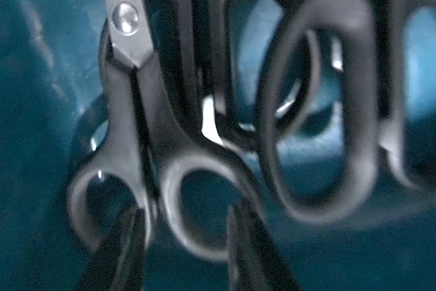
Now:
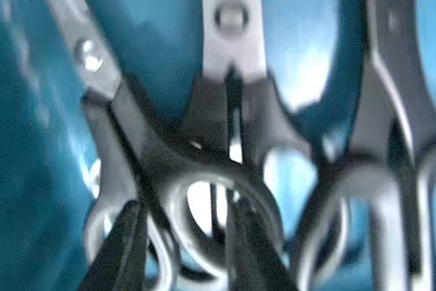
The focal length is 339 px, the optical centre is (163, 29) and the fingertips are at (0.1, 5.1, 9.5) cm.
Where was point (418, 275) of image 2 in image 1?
[387, 120]
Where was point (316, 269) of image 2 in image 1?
[284, 127]
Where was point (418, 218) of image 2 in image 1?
[389, 57]
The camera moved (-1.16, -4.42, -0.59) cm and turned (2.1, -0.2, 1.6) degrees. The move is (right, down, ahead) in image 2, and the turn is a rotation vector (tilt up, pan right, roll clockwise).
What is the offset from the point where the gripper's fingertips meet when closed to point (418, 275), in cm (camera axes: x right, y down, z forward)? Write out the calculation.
Same point in image 1: (387, 120)
Lens distortion: small
Corrected for the turn = (387, 120) rotated by (-2.1, 0.2, -1.6) degrees = (394, 127)
Shift in y = 127 - 275 = -148 px
Pixels from centre = 127 - 29 = 98 px
Depth = (focal length * move down - pixels from centre * move ahead) / shift = (339 * (-4.42) - 98 * (-0.59)) / (-148) = (-1498.38 - (-57.82)) / (-148) = -1440.56 / (-148) = 9.7 cm
Right of the camera ~ 7.3 cm
Down from the camera ~ 6.6 cm
Offset = (right, down, depth) - fingertips = (7.3, 6.6, 9.7) - (0.1, 5.1, 9.5) = (7.2, 1.5, 0.2) cm
If I closed now, would that point be between the fingertips? no
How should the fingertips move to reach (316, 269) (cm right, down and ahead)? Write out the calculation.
Same point in image 1: (284, 127)
Lens distortion: small, but non-square pixels can throw off triangulation
Estimated depth ~ 11.1 cm
Right of the camera ~ 5.0 cm
Down from the camera ~ 7.3 cm
Offset = (right, down, depth) - fingertips = (5.0, 7.3, 11.1) - (0.1, 5.1, 9.5) = (4.9, 2.2, 1.6) cm
If I closed now, would that point be between the fingertips? no
